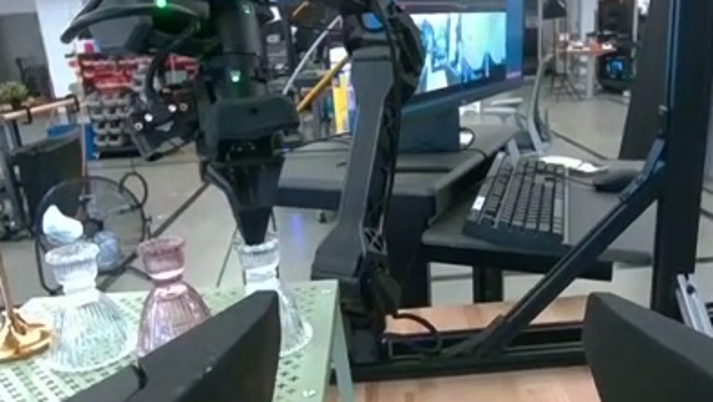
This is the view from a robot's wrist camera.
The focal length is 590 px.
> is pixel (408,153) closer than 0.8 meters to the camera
Nope.
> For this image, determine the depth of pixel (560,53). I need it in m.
I'd estimate 4.786 meters.
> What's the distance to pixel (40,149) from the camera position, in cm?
About 390.6 centimeters.
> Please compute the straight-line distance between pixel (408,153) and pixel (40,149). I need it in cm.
Roughly 348.2 centimeters.
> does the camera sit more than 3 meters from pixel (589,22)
Yep.
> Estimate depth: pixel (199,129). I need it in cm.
The camera is 46.6 centimeters from pixel (199,129).
